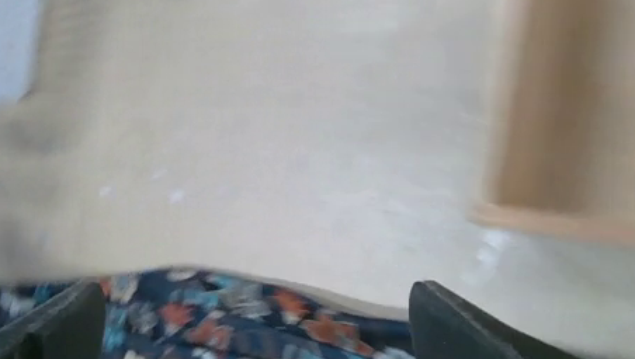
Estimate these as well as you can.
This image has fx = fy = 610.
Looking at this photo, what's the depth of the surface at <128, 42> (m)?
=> 0.395
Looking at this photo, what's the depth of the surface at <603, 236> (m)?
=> 0.181
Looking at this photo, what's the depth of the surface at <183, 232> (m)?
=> 0.350
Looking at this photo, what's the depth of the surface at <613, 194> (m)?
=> 0.224
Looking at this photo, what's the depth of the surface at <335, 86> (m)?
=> 0.300
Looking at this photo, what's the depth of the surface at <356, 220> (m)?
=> 0.285
